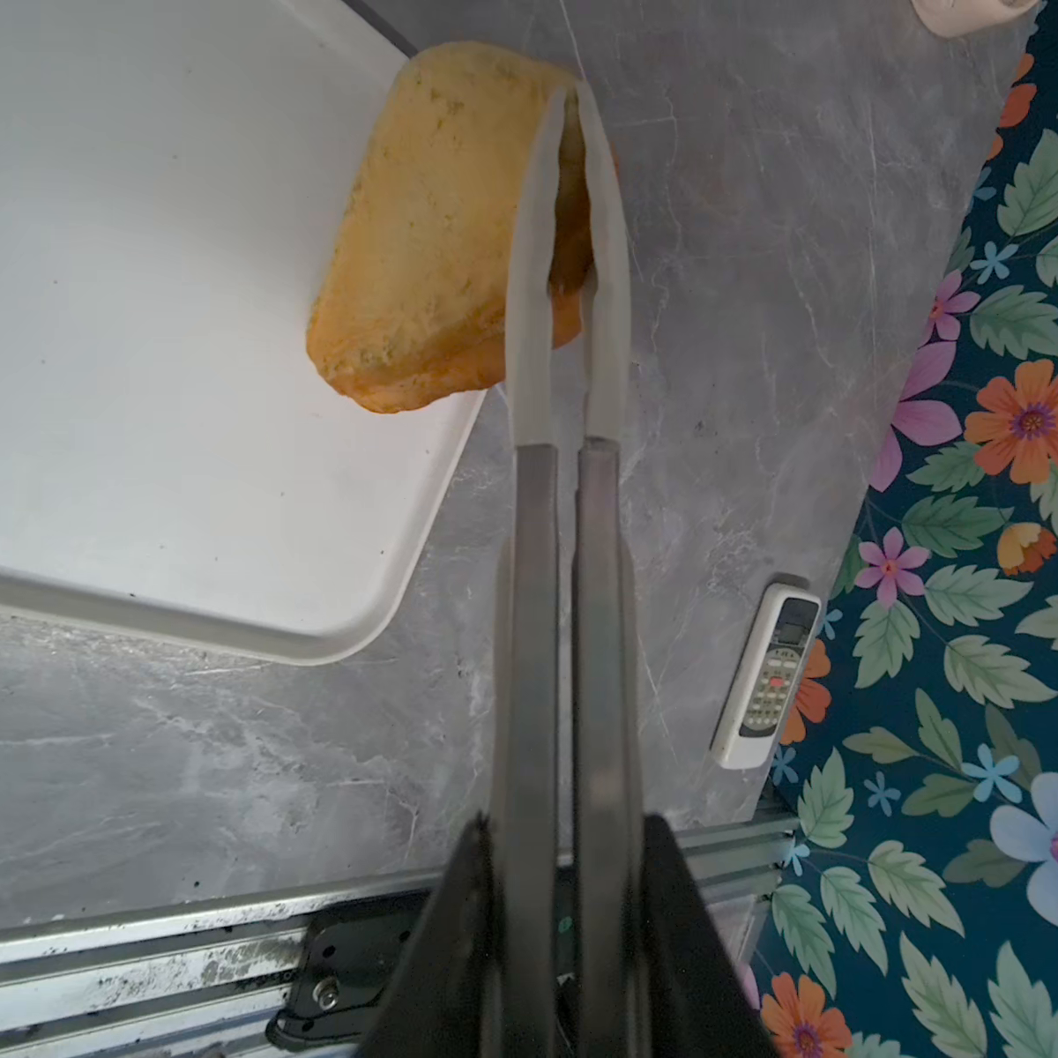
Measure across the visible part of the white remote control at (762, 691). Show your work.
True size ≈ 13.3 cm
Edges: (735, 769), (798, 588)
Size in pixels = √((798 − 735)² + (769 − 588)²) = 192 px
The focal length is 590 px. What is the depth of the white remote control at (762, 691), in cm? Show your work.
Depth = focal length × true size ÷ size in pixels = 590 × 13.3 ÷ 192 = 40.9 cm
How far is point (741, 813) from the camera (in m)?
0.48
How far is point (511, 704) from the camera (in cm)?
7.5
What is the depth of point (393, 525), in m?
0.27
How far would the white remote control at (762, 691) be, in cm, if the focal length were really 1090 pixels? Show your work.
Depth = focal length × true size ÷ size in pixels = 1090 × 13.3 ÷ 192 = 75.5 cm
